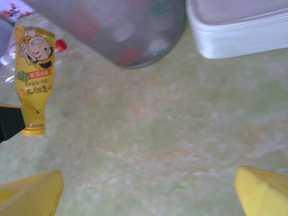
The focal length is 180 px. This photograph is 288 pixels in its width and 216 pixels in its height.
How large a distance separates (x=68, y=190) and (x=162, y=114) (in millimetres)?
267

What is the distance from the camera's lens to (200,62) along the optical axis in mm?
333

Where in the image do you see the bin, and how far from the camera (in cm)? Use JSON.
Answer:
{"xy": [121, 31], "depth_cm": 26.8}

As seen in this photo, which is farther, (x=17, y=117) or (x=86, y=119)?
(x=86, y=119)

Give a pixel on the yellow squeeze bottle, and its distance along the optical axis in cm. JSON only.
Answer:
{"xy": [35, 76], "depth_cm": 31.5}

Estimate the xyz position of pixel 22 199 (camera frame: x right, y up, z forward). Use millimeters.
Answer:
(-47, -35, 66)

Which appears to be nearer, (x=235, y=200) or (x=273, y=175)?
(x=273, y=175)

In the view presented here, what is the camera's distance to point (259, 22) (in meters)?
0.223

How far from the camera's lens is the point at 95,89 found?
424mm

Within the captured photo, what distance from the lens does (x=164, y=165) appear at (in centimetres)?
31.4

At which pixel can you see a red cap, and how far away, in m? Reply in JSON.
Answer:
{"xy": [60, 45], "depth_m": 0.461}

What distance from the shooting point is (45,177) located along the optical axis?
0.081 metres

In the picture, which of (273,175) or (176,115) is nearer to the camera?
(273,175)

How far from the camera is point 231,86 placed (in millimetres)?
300

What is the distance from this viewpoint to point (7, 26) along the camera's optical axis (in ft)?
2.318

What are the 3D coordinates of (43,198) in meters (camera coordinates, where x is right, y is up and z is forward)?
(-0.046, -0.041, 0.079)

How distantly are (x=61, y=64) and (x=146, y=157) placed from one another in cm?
36.8

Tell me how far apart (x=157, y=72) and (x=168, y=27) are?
8.9 centimetres

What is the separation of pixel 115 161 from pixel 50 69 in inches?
8.57

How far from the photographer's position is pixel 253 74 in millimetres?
291
